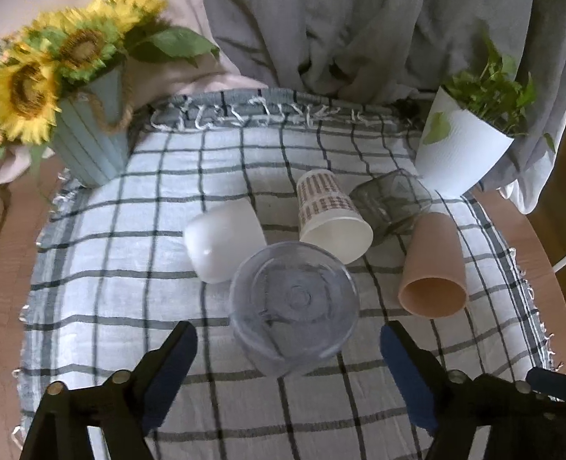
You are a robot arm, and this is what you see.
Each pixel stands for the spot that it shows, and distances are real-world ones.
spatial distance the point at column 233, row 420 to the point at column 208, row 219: 17.6 cm
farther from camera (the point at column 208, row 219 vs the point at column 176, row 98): The point at column 176, row 98
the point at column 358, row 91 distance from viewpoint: 40.0 cm
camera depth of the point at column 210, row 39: 35.4 cm
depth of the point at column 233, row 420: 17.4 cm
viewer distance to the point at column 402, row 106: 42.8 cm
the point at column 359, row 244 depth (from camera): 24.8 cm
